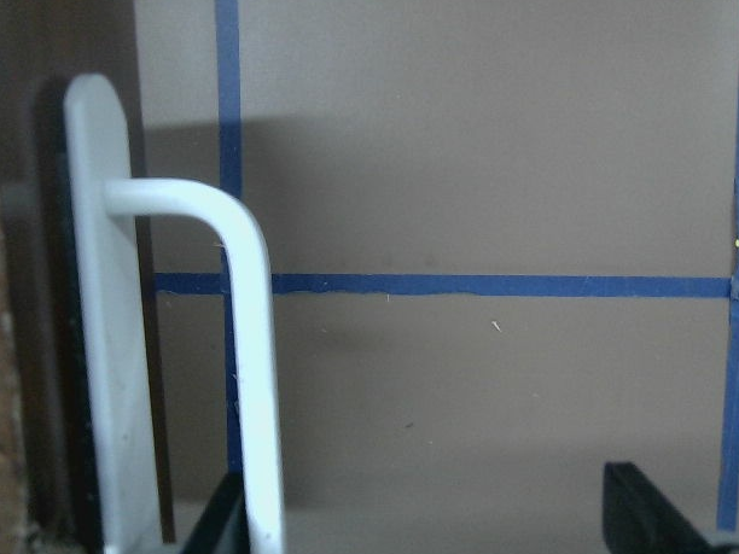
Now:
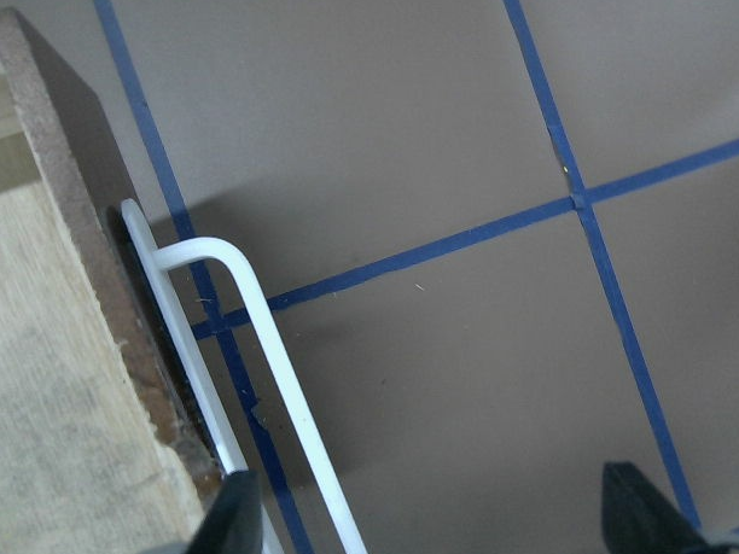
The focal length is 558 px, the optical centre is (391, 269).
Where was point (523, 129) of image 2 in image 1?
[703, 173]
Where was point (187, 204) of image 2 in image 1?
[244, 117]
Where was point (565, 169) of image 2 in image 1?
[737, 243]
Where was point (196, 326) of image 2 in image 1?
[199, 276]
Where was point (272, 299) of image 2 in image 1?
[305, 278]
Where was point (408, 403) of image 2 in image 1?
[430, 462]
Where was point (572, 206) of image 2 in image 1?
[727, 293]
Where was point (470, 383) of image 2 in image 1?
[514, 465]
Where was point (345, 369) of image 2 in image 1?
[368, 394]
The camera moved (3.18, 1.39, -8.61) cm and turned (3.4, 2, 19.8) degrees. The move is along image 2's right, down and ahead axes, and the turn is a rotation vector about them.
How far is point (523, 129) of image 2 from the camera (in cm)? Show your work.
Same point in image 1: (703, 173)
Lens distortion: small
With the camera's turn undone = (703, 173) rotated by (-3.4, -2, -19.8) degrees = (631, 114)
Disparity in x = 631 - 523 = 108 px
Pixels from centre = 631 - 391 = 240 px
Depth = (focal length * move right - pixels from centre * move ahead) / disparity = (558 * 3.18 - 240 * (-8.61)) / 108 = (1774.44 - (-2066.4)) / 108 = 3840.84 / 108 = 35.6 cm
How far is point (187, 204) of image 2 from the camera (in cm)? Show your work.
Same point in image 1: (244, 117)
Lens distortion: small
With the camera's turn undone = (244, 117) rotated by (-3.4, -2, -19.8) degrees = (188, 212)
Disparity in y = 212 - 204 = 8 px, too small to triangulate
Depth: about 33.9 cm
